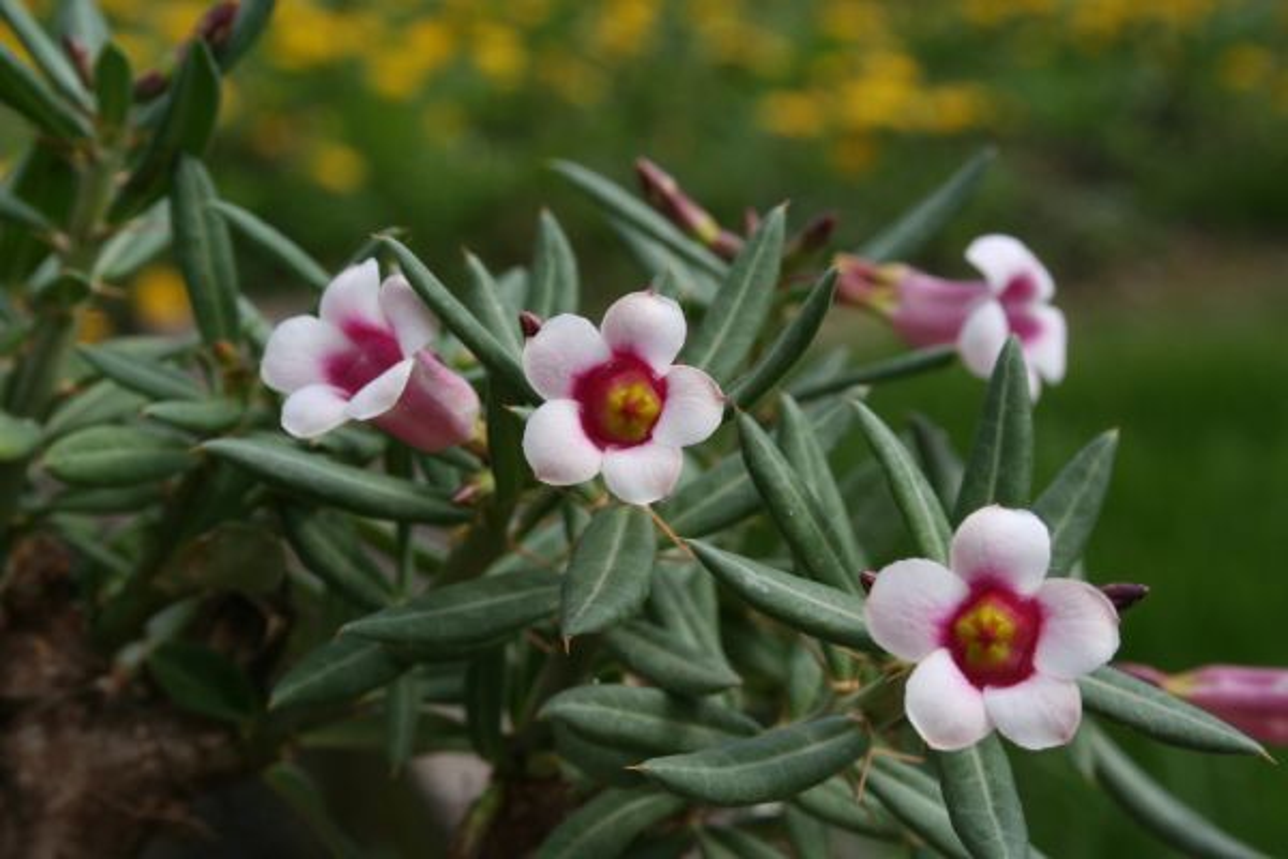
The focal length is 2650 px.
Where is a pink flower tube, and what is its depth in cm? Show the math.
Location: (368, 366)
Endpoints: (277, 327), (477, 415)
Size in the image = √((477 − 277)² + (415 − 327)²) = 219 px
Real size ≈ 2.5 cm
Depth = focal length × real size ÷ size in the image = 2650 × 2.5 ÷ 219 = 30.3 cm
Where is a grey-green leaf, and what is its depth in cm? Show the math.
Location: (608, 570)
Endpoints: (578, 634), (638, 507)
Size in the image = √((638 − 578)² + (634 − 507)²) = 140 px
Real size ≈ 1.6 cm
Depth = focal length × real size ÷ size in the image = 2650 × 1.6 ÷ 140 = 30.3 cm
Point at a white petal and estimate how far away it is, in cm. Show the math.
Location: (913, 606)
Endpoints: (885, 649), (941, 565)
Size in the image = √((941 − 885)² + (649 − 565)²) = 101 px
Real size ≈ 1.0 cm
Depth = focal length × real size ÷ size in the image = 2650 × 1.0 ÷ 101 = 26.2 cm
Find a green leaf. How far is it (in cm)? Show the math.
Location: (335, 482)
Endpoints: (202, 445), (469, 518)
Size in the image = √((469 − 202)² + (518 − 445)²) = 277 px
Real size ≈ 3.3 cm
Depth = focal length × real size ÷ size in the image = 2650 × 3.3 ÷ 277 = 31.6 cm
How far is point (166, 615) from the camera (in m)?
0.378
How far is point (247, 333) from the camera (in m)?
0.355
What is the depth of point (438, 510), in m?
0.319
